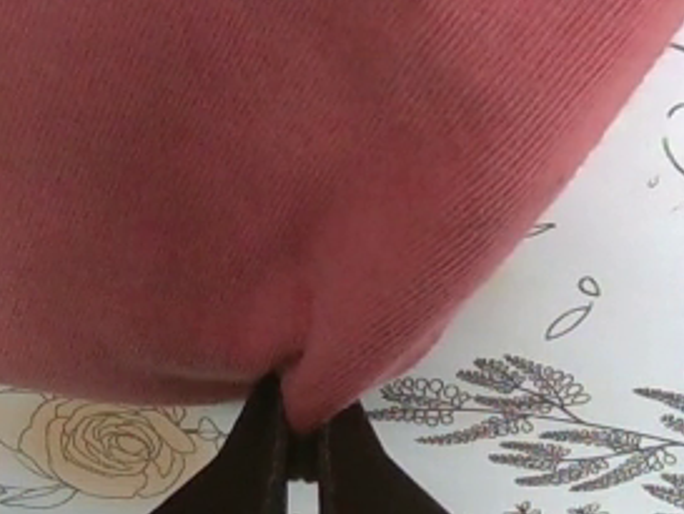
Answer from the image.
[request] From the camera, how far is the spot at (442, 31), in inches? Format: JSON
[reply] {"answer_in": 4.2}
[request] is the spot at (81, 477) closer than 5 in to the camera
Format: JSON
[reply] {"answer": false}
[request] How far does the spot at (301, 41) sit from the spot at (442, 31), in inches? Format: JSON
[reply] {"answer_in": 0.7}
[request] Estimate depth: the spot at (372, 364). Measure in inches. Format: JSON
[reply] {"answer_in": 5.1}
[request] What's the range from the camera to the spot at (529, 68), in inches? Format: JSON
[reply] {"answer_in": 4.2}
